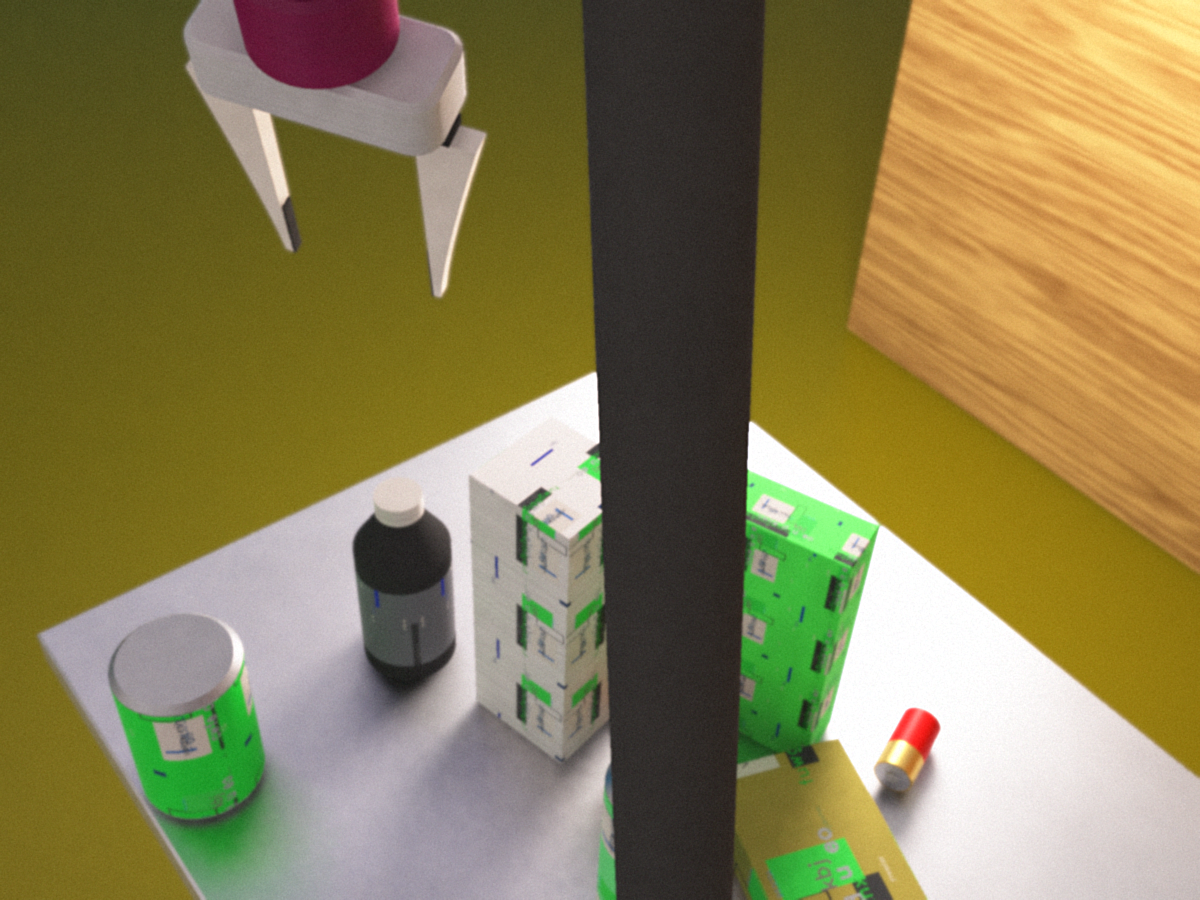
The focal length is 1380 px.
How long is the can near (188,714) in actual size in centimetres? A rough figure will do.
12
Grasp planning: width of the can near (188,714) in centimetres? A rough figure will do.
7
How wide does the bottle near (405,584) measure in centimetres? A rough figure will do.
6
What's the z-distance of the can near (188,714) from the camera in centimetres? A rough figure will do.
76
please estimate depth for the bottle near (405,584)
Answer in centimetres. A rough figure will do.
85
